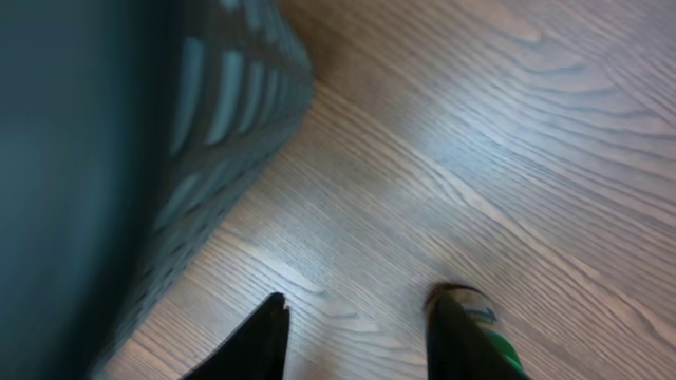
<question>Estimate the real-world distance between the spot at <496, 145> and the spot at <352, 266>. Measure in millimetres. Leave out the unit.</question>
<answer>166</answer>
<question>Estimate the real-world distance between the spot at <318, 291> and the spot at <541, 318>. Measure in millimetres. Leave out the unit.</question>
<answer>206</answer>
<question>Estimate the real-world distance between the spot at <355, 120> and the spot at <486, 148>. Measure in millimetres. Leave out the unit.</question>
<answer>110</answer>
<question>I want to know how far the spot at <541, 318> is from the camera. Measure in millimetres. Leave out the unit.</question>
<answer>307</answer>
<question>I need to know which is nearer the camera, the spot at <496, 145> or the spot at <352, 266>.</question>
<answer>spot at <496, 145></answer>
<question>What's the distance from my viewpoint to the spot at <318, 291>? Measure in millimetres. Leave out the unit.</question>
<answer>338</answer>
<question>What distance separates the spot at <551, 165> from the camera? Measure in millimetres. Leave out the unit.</question>
<answer>274</answer>
